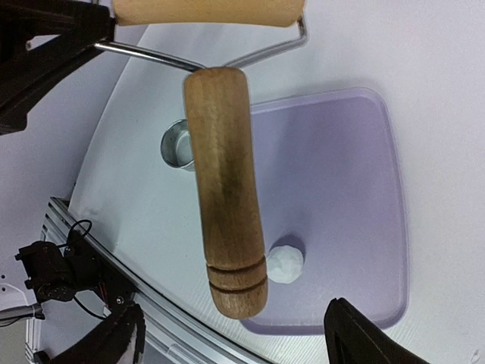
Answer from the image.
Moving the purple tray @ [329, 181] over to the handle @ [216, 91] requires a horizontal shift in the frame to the left.
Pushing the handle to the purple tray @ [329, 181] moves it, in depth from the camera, farther
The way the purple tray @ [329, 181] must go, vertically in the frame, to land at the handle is up.
